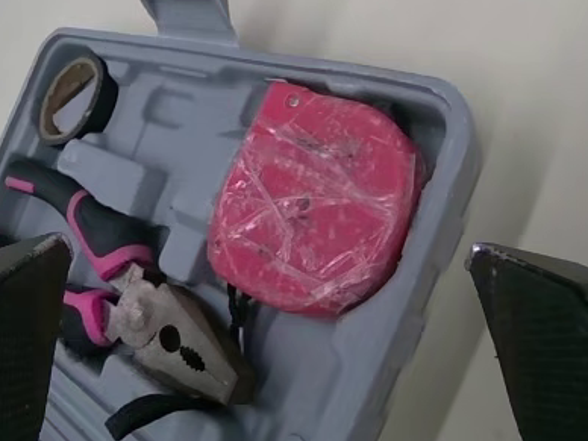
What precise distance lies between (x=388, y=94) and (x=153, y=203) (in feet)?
0.290

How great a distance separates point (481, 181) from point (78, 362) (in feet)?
0.456

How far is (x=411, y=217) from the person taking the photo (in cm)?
13.9

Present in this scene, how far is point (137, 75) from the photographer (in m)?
0.217

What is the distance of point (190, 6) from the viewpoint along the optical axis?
18.5cm

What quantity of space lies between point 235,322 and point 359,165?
0.187 ft

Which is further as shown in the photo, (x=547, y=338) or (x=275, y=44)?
(x=275, y=44)

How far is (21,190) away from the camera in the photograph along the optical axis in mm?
238

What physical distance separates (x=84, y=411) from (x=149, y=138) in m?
0.093

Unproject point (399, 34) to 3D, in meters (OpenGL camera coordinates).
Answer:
(0.028, 0.051, -0.165)

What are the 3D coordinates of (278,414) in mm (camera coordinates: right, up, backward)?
(-5, -51, -155)

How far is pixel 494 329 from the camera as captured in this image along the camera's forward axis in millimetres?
99

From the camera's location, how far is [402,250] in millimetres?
138

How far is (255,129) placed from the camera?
0.169 metres

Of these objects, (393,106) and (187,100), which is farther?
(187,100)

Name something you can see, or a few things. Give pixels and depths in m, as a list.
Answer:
- open grey plastic tool case [450, 149]: 0.136 m

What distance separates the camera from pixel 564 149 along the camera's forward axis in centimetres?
13.5
